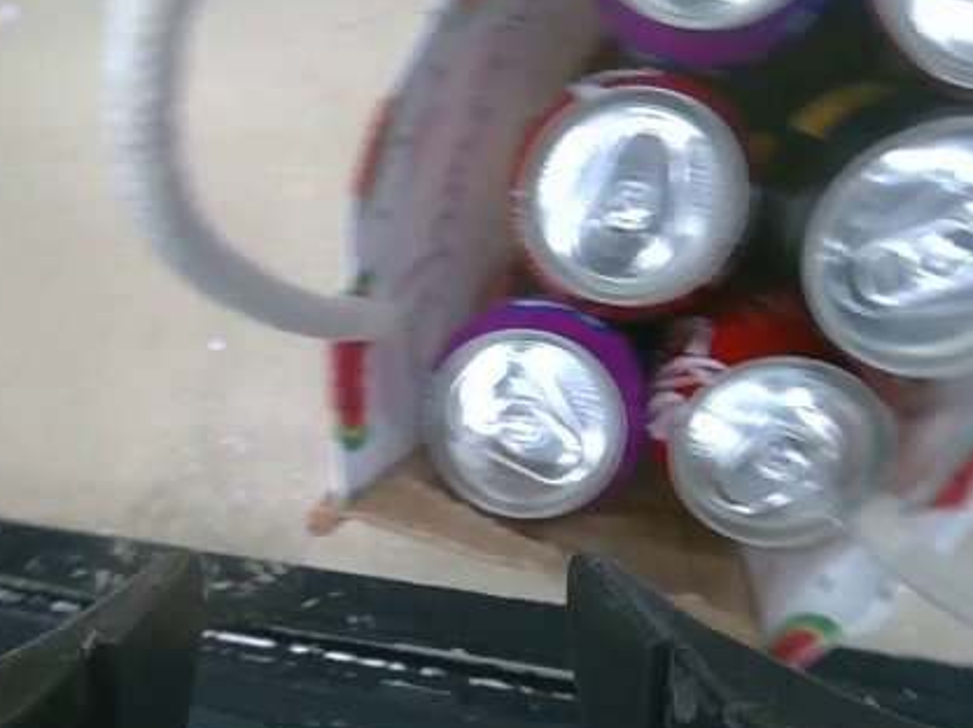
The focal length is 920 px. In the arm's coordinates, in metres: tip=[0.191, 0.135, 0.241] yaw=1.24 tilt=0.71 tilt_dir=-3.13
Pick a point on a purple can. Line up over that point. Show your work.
Purple can: at (533, 414)
Spot straight below the gripper: (502, 439)
Gap right in the image ≈ 0.009 m
Gap up in the image ≈ 0.007 m
Image right, in the arm's axes = (cos(yaw), sin(yaw)) = (cos(1.24), sin(1.24)) = (0.325, 0.946)
Image up, in the arm's axes = (-sin(yaw), cos(yaw)) = (-0.946, 0.325)
Move = gap right × image right + gap up × image up = 0.009 × (0.325, 0.946) + 0.007 × (-0.946, 0.325) = (-0.004, 0.011) m
Goal = tip + move = (0.191, 0.135) + (-0.004, 0.011) = (0.187, 0.146) m
Distance to move = √((-0.004)² + 0.011²) = 0.012 m
Lined up already (within 0.02 m)? 0.012 < 0.02, so yes
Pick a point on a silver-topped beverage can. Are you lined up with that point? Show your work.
Silver-topped beverage can: at (787, 439)
Spot straight below the gripper: (502, 439)
Gap right in the image ≈ 0.075 m
Gap up in the image ≈ 0.004 m
Image right, in the arm's axes = (cos(yaw), sin(yaw)) = (cos(1.24), sin(1.24)) = (0.325, 0.946)
Image up, in the arm's axes = (-sin(yaw), cos(yaw)) = (-0.946, 0.325)
Move = gap right × image right + gap up × image up = 0.075 × (0.325, 0.946) + 0.004 × (-0.946, 0.325) = (0.021, 0.072) m
Goal = tip + move = (0.191, 0.135) + (0.021, 0.072) = (0.212, 0.207) m
Distance to move = √(0.021² + 0.072²) = 0.075 m
Lined up (within 0.02 m)? 0.075 ≥ 0.02, so no
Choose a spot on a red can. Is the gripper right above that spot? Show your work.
Red can: at (766, 323)
Spot straight below the gripper: (502, 439)
Gap right in the image ≈ 0.068 m
Gap up in the image ≈ 0.033 m
Image right, in the arm's axes = (cos(yaw), sin(yaw)) = (cos(1.24), sin(1.24)) = (0.325, 0.946)
Image up, in the arm's axes = (-sin(yaw), cos(yaw)) = (-0.946, 0.325)
Move = gap right × image right + gap up × image up = 0.068 × (0.325, 0.946) + 0.033 × (-0.946, 0.325) = (-0.009, 0.075) m
Goal = tip + move = (0.191, 0.135) + (-0.009, 0.075) = (0.182, 0.210) m
Distance to move = √((-0.009)² + 0.075²) = 0.076 m
Lined up (within 0.02 m)? 0.076 ≥ 0.02, so no
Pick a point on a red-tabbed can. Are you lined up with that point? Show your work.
Red-tabbed can: at (633, 194)
Spot straight below the gripper: (502, 439)
Gap right in the image ≈ 0.033 m
Gap up in the image ≈ 0.065 m
Image right, in the arm's axes = (cos(yaw), sin(yaw)) = (cos(1.24), sin(1.24)) = (0.325, 0.946)
Image up, in the arm's axes = (-sin(yaw), cos(yaw)) = (-0.946, 0.325)
Move = gap right × image right + gap up × image up = 0.033 × (0.325, 0.946) + 0.065 × (-0.946, 0.325) = (-0.051, 0.052) m
Goal = tip + move = (0.191, 0.135) + (-0.051, 0.052) = (0.140, 0.187) m
Distance to move = √((-0.051)² + 0.052²) = 0.073 m
Lined up (within 0.02 m)? 0.073 ≥ 0.02, so no
